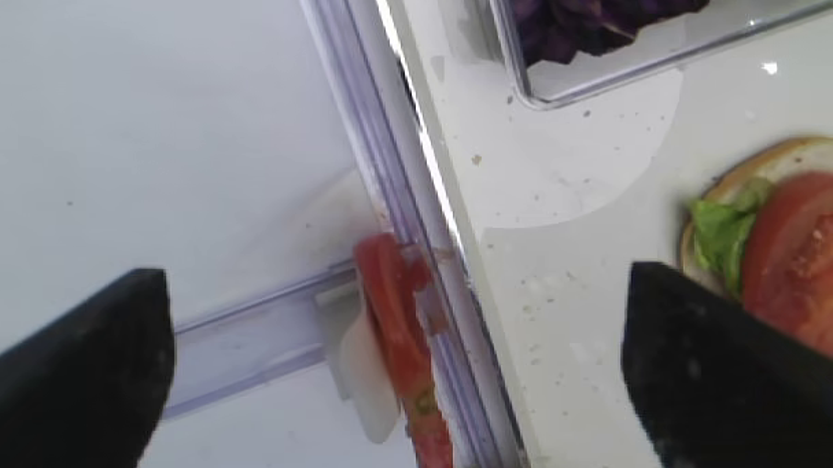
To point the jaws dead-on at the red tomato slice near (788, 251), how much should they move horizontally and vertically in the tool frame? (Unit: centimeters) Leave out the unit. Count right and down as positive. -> [14.0, 4.9]
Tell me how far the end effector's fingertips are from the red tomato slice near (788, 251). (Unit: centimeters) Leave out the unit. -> 18.3
